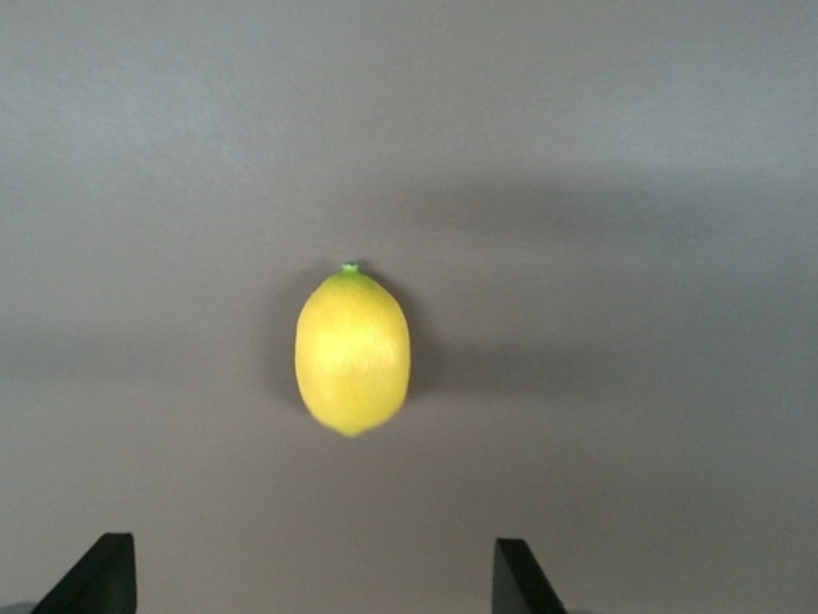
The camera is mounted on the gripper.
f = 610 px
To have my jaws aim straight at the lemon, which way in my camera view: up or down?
up

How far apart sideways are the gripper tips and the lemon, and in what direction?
right by 1.0 centimeters

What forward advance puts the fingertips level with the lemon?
15.0 centimeters

